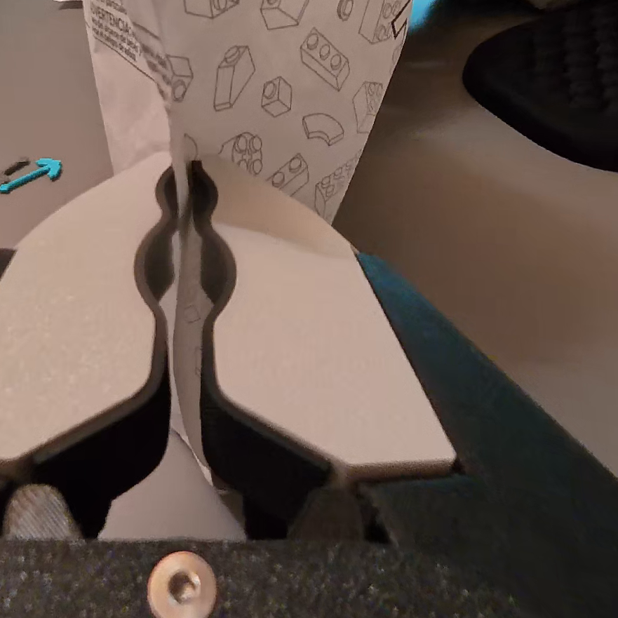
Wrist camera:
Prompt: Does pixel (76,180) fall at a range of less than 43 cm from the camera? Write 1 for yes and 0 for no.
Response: 1

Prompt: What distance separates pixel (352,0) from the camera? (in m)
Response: 0.123 m

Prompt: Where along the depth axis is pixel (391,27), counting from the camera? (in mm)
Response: 137 mm

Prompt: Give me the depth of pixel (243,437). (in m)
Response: 0.073 m

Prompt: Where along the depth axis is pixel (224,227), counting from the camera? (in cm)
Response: 9.8 cm

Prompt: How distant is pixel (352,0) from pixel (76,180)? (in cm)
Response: 20.1 cm

